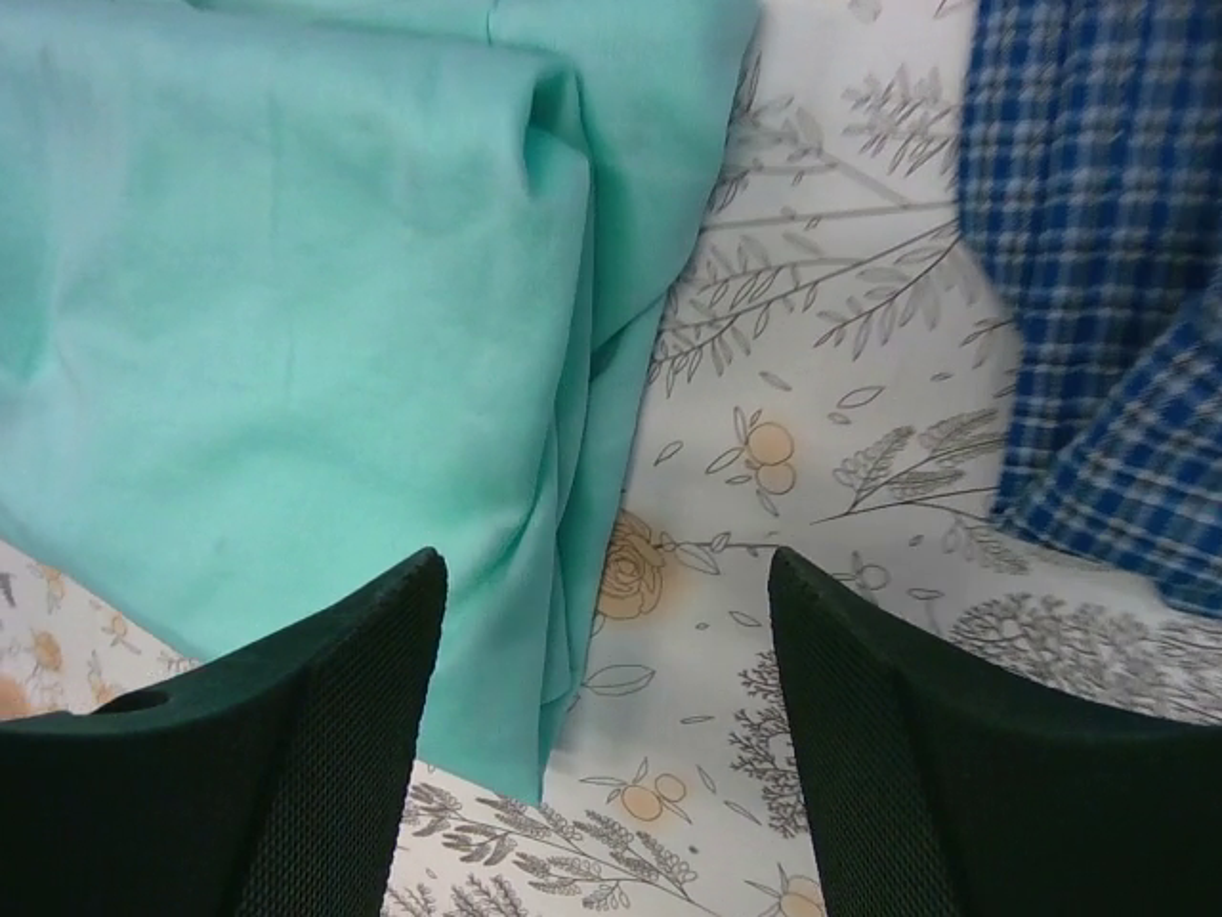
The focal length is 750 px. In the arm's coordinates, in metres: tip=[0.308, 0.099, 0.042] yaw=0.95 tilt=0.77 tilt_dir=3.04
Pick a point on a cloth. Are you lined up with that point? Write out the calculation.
Cloth: pixel (1093, 106)
Where the gripper would land if it went straight down: (672, 516)
Error right in the image ≈ 0.076 m
Error up in the image ≈ 0.083 m
Image right, in the arm's axes = (cos(yaw), sin(yaw)) = (cos(0.95), sin(0.95)) = (0.582, 0.813)
Image up, in the arm's axes = (-sin(yaw), cos(yaw)) = (-0.813, 0.582)
Move = error right × image right + error up × image up = 0.076 × (0.582, 0.813) + 0.083 × (-0.813, 0.582) = (-0.023, 0.110) m
New position = tip + move = (0.308, 0.099) + (-0.023, 0.110) = (0.285, 0.209) m
Length of the move = √((-0.023)² + 0.110²) = 0.112 m
Lined up (within 0.02 m)? 0.112 ≥ 0.02, so no
